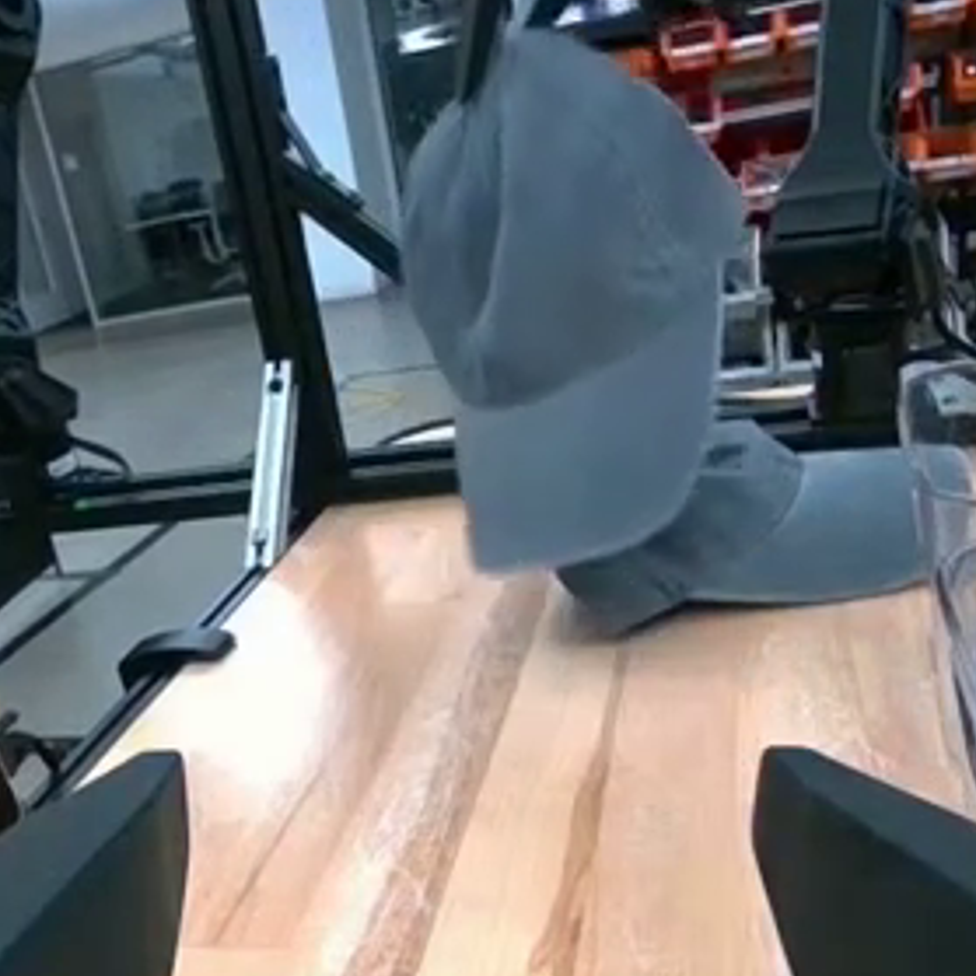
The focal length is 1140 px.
width of the hat at pixel (571, 197) in inches? Number only. Answer: 5.3
what is distance of the hat at pixel (571, 197) to the camera
[inches] Number only. Answer: 17.7
